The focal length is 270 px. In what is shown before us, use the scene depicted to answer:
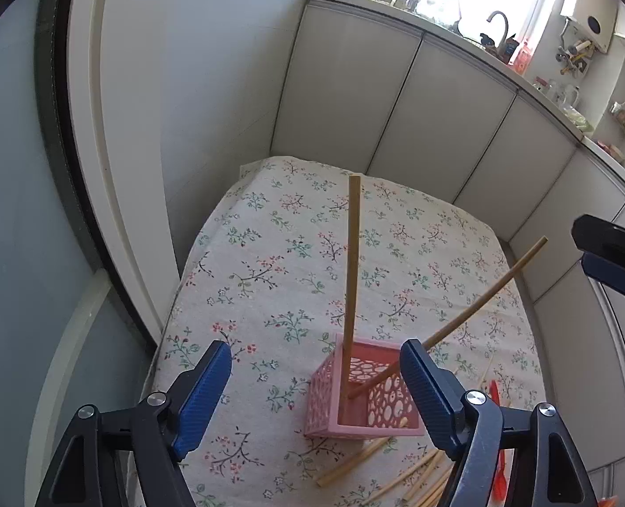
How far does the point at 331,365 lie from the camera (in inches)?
7.68

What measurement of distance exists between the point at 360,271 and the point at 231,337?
0.693ft

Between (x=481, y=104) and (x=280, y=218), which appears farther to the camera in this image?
(x=481, y=104)

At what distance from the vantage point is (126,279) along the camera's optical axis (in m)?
0.168

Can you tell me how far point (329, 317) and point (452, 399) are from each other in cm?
26.7

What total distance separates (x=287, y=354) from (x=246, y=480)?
14.6cm

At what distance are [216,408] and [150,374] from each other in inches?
3.11

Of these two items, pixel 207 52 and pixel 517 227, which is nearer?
pixel 207 52

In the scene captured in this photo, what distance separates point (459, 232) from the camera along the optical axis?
1.806 feet

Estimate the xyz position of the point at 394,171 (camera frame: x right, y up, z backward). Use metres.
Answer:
(0.329, 0.333, -1.030)

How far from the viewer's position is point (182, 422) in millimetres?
60

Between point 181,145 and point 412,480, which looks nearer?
point 412,480

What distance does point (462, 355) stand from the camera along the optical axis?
0.336 m

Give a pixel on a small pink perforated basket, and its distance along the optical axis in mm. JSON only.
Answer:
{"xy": [362, 403], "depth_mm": 258}

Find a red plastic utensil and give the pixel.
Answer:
(500, 485)

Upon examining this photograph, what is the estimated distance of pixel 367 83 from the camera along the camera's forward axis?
80.7 centimetres

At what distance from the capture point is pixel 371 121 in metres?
0.905

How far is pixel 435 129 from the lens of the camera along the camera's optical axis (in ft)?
2.841

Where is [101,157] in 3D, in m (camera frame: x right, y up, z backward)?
(-0.116, 0.056, -0.110)
